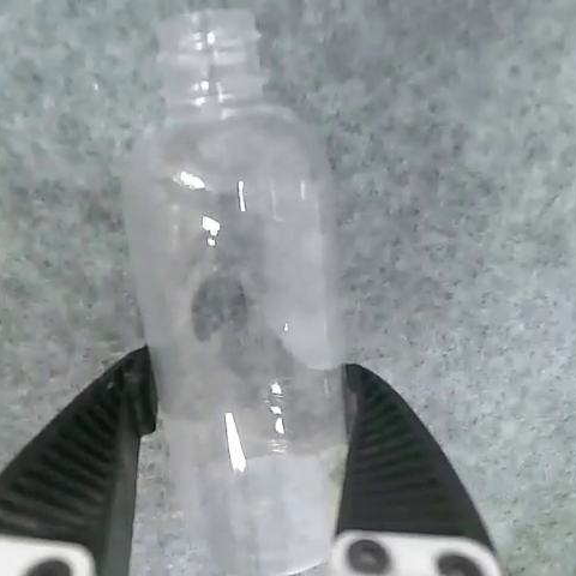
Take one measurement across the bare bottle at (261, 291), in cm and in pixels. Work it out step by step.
Real size ≈ 4.9 cm
Endpoints: (138, 304), (340, 283)
Size in the image = √((340 − 138)² + (304 − 283)²) = 203 px
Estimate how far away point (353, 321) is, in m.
0.14
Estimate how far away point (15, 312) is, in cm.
12.2
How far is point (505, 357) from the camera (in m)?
0.15
